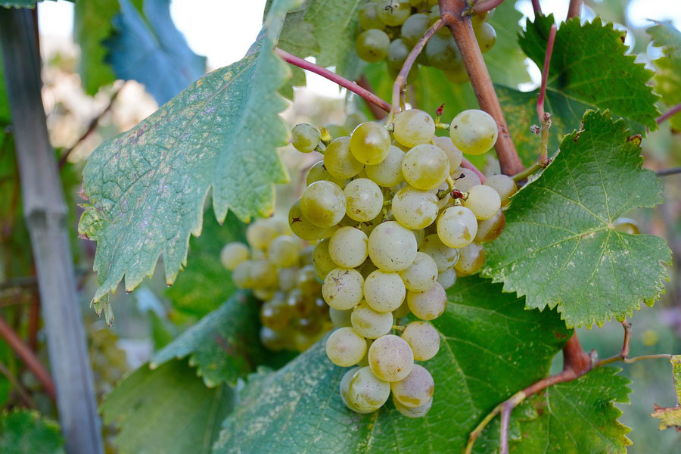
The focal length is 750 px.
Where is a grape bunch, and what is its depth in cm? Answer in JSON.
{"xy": [395, 243], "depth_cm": 24.0}
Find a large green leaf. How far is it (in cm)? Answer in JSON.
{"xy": [583, 230], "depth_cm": 26.3}
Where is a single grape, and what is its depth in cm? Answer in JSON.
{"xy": [392, 247], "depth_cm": 23.9}
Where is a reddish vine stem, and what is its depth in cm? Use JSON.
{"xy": [334, 78], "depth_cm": 25.6}
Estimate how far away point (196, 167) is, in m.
0.24
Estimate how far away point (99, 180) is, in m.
0.26
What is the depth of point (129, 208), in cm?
24.8
